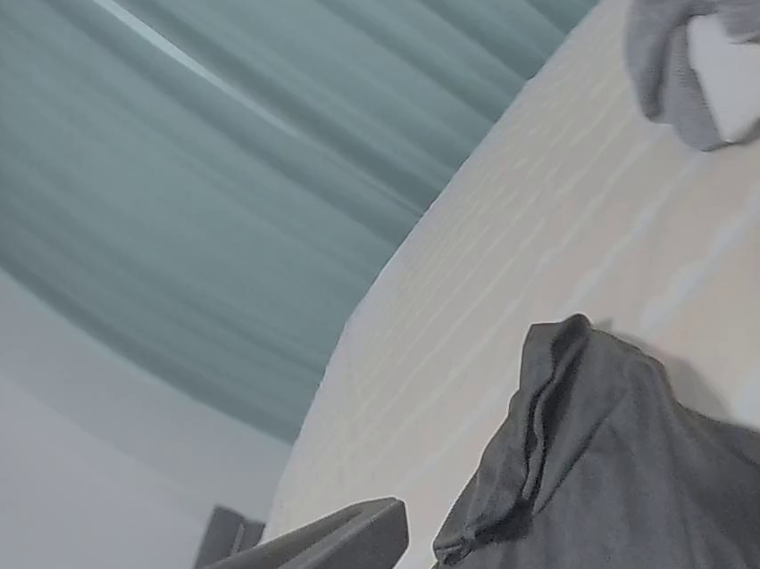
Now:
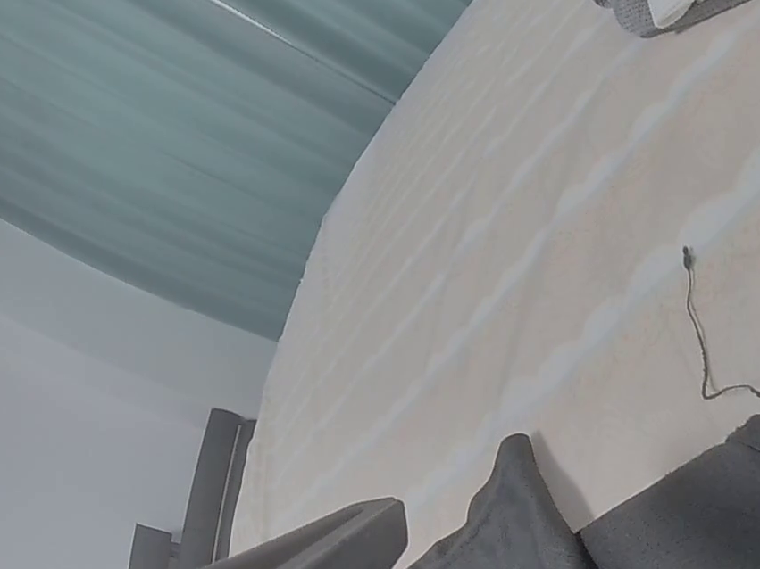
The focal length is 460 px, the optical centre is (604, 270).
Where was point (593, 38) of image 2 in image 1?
[650, 152]
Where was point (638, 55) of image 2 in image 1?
[705, 168]
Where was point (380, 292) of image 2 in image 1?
[421, 405]
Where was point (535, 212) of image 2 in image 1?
[609, 325]
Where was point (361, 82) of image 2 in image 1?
[389, 193]
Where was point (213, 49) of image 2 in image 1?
[245, 151]
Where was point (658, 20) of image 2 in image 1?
[726, 135]
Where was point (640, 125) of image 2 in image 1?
[719, 236]
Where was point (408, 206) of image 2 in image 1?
[450, 317]
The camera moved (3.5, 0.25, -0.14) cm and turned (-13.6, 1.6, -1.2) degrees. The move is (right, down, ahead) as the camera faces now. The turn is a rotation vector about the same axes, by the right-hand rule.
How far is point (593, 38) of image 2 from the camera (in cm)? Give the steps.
Match in image 1: (650, 152)
Lens distortion: too large to triangulate
Depth: about 31.1 cm
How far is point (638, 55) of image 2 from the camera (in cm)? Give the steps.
Match in image 1: (705, 168)
Lens distortion: too large to triangulate
Depth: about 25.2 cm
